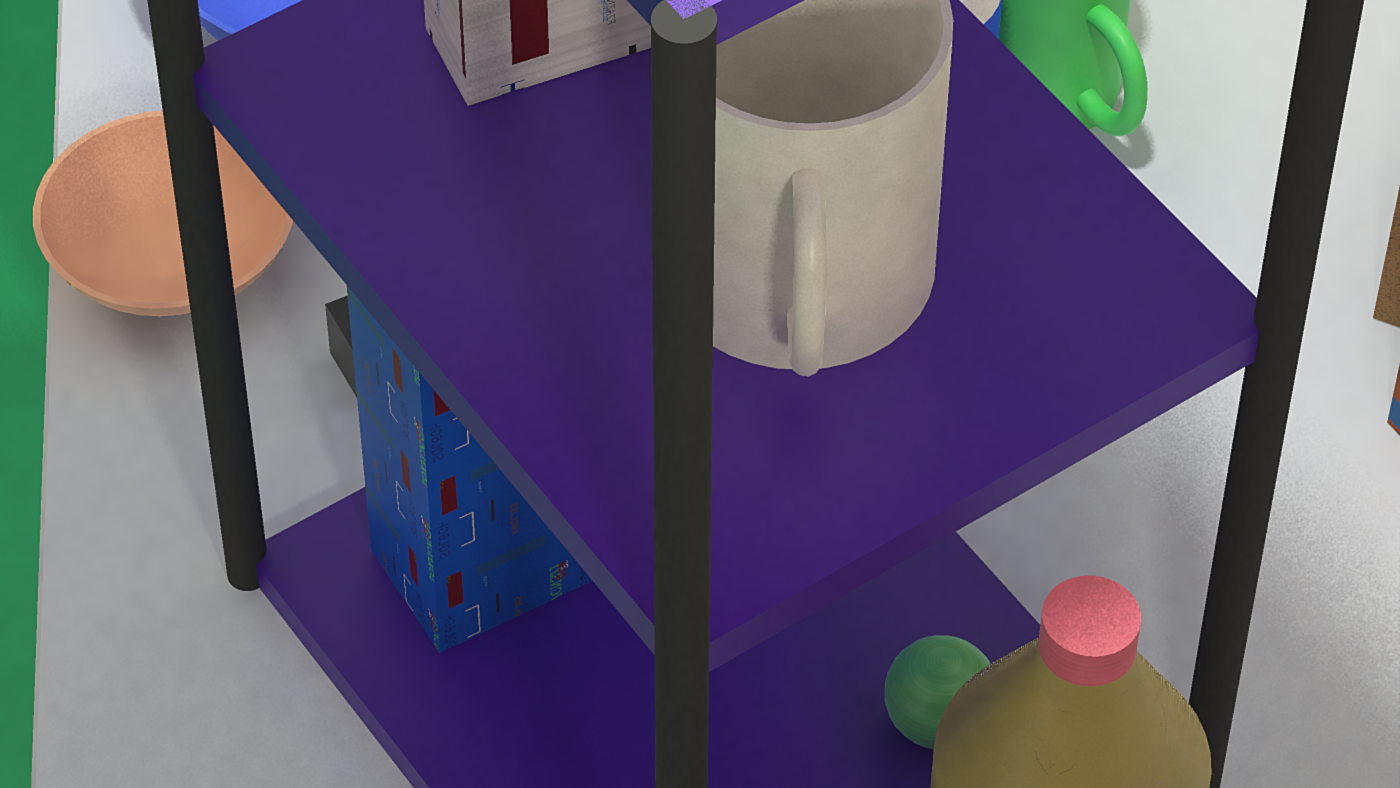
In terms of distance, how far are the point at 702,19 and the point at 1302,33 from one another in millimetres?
267

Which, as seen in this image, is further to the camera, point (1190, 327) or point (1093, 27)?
point (1093, 27)

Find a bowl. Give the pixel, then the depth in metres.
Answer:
(133, 219), 1.796 metres

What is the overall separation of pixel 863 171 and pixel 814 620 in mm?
387

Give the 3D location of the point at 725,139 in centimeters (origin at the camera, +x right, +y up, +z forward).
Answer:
(0.8, 7.7, 129.7)

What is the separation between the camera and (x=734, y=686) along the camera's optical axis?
1637 mm

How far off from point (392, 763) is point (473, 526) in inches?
4.10

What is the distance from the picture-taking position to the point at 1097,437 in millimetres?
1366

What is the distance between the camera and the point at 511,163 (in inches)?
56.14

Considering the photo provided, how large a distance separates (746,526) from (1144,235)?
6.99 inches

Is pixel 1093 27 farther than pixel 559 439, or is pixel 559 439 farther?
pixel 1093 27

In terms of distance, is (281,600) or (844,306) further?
(281,600)

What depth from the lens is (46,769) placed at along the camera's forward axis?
1.631 meters

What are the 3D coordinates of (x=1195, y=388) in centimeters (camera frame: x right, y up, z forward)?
(16.0, 0.2, 138.3)

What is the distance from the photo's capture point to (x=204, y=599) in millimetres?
1681

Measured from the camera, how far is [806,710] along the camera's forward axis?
163.1cm

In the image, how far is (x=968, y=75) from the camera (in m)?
1.452

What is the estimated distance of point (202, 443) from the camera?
1728 mm
